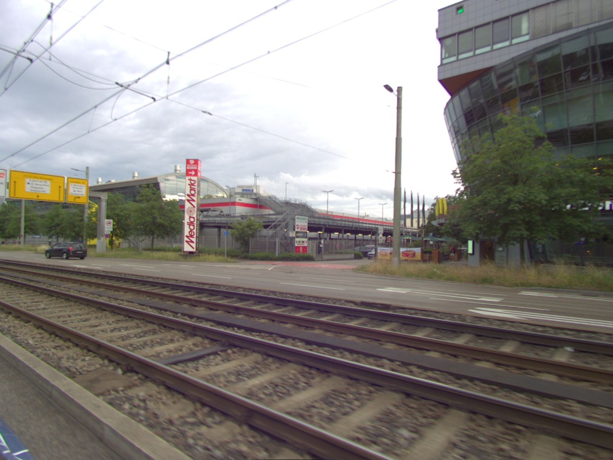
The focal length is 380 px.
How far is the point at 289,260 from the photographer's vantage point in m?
39.2

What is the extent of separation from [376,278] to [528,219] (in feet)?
23.6

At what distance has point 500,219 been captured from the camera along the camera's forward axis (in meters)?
21.0

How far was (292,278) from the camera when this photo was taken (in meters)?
18.2

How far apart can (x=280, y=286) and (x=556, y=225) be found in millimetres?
12527

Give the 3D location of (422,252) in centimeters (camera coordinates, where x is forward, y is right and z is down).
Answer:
(3353, 998, 194)

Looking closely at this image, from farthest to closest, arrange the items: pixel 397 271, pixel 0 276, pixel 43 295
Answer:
pixel 397 271
pixel 0 276
pixel 43 295

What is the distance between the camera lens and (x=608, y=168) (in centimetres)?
1742

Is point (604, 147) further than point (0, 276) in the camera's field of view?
Yes

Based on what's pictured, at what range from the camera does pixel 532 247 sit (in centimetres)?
3076

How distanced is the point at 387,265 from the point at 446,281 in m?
5.83

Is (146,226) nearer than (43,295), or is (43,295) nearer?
(43,295)

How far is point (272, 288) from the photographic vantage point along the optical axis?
1278 centimetres

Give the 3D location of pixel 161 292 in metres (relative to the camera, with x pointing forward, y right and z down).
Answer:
(11.65, -4.48, 1.87)

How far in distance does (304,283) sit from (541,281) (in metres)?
9.46

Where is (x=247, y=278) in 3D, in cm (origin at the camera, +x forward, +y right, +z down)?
(1747, -274, 217)

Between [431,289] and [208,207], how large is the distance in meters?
69.9

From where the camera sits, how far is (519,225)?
20.7m

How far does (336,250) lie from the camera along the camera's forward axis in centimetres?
4731

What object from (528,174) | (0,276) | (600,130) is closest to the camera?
(0,276)

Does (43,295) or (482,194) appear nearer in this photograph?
(43,295)

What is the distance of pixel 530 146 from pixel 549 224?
4460 millimetres

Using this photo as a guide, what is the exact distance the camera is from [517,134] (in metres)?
17.5
